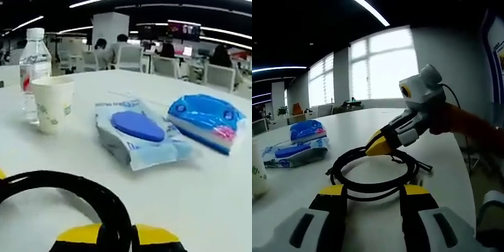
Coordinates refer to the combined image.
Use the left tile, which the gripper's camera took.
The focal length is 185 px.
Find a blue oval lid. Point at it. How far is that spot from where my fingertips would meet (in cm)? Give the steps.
Where the fingertips would meet: pixel (131, 219), depth ~ 12.8 cm
Blue oval lid: pixel (140, 134), depth ~ 25.4 cm
Ahead = object depth - fingertip depth = 25.4 - 12.8 = 12.6 cm
Right of the fingertips ~ 2.2 cm
Down from the fingertips ~ -6.9 cm
Total distance = sqrt(ahead**2 + right**2 + down**2) = sqrt(12.6**2 + 2.2**2 + (-6.9)**2) = 14.5 cm
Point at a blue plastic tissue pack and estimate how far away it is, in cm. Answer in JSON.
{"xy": [207, 120], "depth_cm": 27.7}
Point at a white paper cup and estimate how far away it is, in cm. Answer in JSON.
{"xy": [53, 104], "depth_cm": 25.8}
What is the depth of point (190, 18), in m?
3.834
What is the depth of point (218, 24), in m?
3.601
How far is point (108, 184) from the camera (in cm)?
19.8
